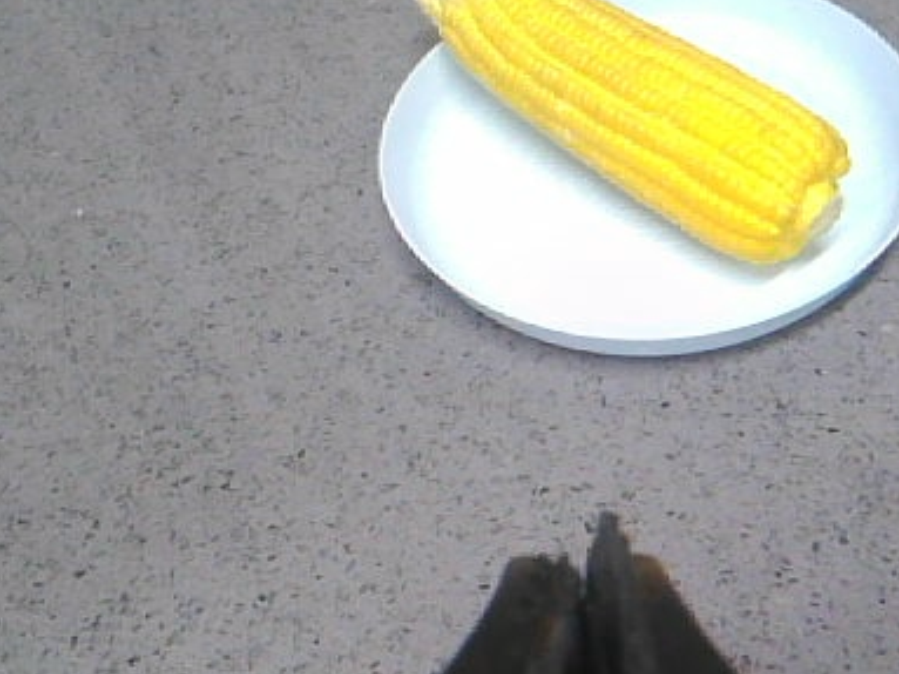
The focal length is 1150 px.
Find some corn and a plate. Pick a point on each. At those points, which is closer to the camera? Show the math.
Corn: pixel (705, 142), depth: about 34.7 cm
Plate: pixel (536, 240), depth: about 38.3 cm
Depths: 34.7 < 38.3
Answer: corn
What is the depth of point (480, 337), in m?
0.36
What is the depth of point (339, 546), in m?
0.32
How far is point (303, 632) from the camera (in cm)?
30.8
